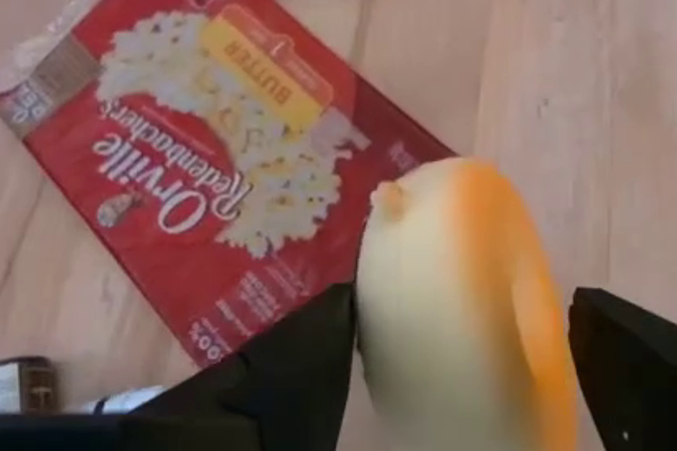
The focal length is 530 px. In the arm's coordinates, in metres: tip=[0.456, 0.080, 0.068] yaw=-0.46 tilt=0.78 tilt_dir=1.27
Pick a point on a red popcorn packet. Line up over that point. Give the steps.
Red popcorn packet: at (213, 137)
Spot straight below the gripper: (459, 301)
Offset right in the image ≈ -0.086 m
Offset up in the image ≈ 0.071 m
Image right, in the arm's axes = (cos(yaw), sin(yaw)) = (cos(-0.46), sin(-0.46)) = (0.896, -0.444)
Image up, in the arm's axes = (-sin(yaw), cos(yaw)) = (0.444, 0.896)
Move = offset right · image right + offset up · image up = -0.086 · (0.896, -0.444) + 0.071 · (0.444, 0.896) = (-0.046, 0.102) m
New position = tip + move = (0.456, 0.080) + (-0.046, 0.102) = (0.410, 0.182) m
Length of the move = √((-0.046)² + 0.102²) = 0.112 m
Lined up already (within 0.02 m)? 0.112 ≥ 0.02, so no
